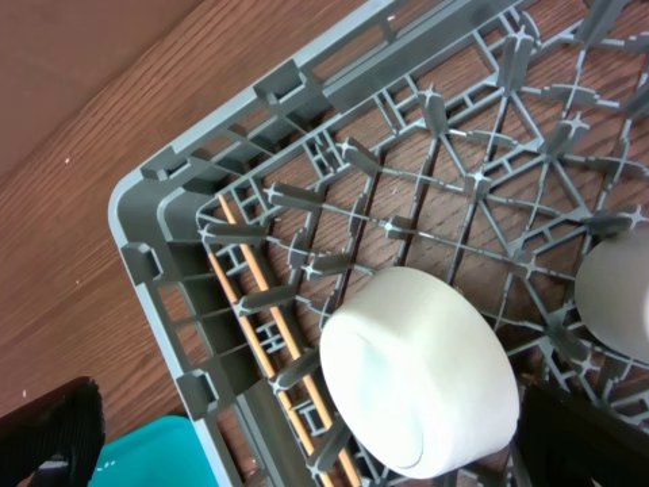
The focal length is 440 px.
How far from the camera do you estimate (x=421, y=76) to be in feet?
1.041

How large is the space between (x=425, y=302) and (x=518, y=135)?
5.78 inches

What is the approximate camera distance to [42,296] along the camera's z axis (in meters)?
0.448

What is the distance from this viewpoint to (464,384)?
8.13 inches

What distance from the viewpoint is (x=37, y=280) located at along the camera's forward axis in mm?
450

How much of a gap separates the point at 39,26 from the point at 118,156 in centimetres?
12.3

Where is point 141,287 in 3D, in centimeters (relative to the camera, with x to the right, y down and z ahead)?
(-12.0, 2.9, 28.3)

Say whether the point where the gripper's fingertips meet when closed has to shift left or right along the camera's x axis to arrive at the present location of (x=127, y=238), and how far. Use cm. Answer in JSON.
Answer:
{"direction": "left", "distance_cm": 12.9}

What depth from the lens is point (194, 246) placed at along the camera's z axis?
1.162 ft

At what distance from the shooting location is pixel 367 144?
329 mm

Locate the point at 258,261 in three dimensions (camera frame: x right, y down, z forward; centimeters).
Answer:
(-5.2, 1.4, 34.2)

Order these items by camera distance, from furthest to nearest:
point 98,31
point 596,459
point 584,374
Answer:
point 98,31 → point 584,374 → point 596,459

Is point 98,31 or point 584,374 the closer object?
point 584,374

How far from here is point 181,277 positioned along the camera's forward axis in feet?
1.050

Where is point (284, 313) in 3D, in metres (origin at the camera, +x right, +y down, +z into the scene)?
(-0.031, 0.053, 0.336)

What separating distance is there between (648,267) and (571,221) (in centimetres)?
9.2

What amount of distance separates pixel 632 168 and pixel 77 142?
0.469 metres

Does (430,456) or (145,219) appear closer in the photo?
(430,456)

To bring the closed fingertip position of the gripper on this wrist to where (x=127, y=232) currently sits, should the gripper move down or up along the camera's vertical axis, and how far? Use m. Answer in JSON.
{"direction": "up", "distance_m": 0.042}

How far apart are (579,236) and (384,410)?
0.551 feet

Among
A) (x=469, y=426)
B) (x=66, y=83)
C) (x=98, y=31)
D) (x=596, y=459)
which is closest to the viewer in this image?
(x=596, y=459)

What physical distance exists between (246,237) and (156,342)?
0.156 m

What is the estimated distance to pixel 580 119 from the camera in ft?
0.934

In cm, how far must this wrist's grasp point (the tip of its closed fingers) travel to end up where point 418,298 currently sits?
14.2

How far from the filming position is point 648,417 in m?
0.271

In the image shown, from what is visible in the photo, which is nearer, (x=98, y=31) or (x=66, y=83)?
(x=98, y=31)

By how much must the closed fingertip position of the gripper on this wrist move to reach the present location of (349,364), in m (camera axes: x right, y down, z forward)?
(0.017, 0.032, 0.148)
